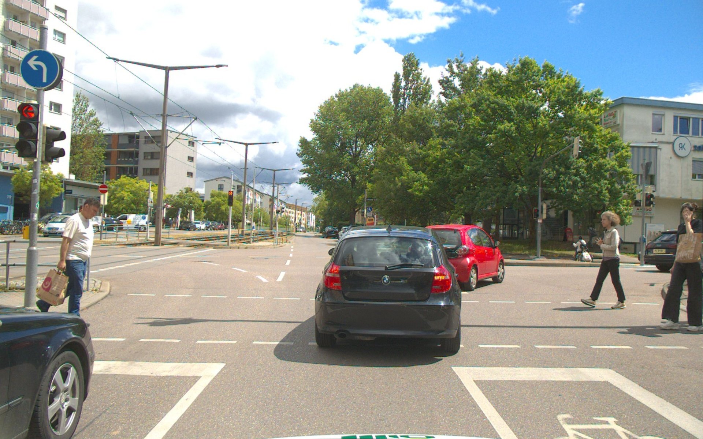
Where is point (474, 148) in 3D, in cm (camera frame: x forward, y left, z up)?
(3849, -765, 419)

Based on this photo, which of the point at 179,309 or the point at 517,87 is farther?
the point at 517,87

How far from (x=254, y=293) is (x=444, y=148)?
37865 millimetres

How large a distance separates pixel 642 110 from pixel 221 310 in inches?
1616

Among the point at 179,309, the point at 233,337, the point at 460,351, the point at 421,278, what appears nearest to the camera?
the point at 421,278

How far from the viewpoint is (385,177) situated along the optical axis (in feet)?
170

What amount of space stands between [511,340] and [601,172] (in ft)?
102

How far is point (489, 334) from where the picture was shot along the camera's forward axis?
796 centimetres

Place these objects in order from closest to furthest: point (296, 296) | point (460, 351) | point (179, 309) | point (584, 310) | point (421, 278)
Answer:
point (421, 278) → point (460, 351) → point (179, 309) → point (584, 310) → point (296, 296)

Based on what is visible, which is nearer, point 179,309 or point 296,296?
point 179,309

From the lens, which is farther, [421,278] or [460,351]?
[460,351]

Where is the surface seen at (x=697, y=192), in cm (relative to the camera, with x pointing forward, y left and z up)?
(4324, -2486, 162)

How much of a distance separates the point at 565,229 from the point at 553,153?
9505mm

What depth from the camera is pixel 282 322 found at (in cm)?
867

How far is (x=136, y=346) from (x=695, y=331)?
751 centimetres

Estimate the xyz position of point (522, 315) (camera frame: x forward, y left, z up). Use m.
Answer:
(9.72, -2.72, -1.57)

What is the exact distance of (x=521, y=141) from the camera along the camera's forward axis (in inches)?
1497

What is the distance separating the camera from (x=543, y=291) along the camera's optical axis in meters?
13.3

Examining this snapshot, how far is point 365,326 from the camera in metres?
6.27

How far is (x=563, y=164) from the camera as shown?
115 feet

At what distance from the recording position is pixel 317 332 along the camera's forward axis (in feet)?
26.0

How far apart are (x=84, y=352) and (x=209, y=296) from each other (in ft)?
24.0

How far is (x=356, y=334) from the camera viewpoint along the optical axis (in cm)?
631
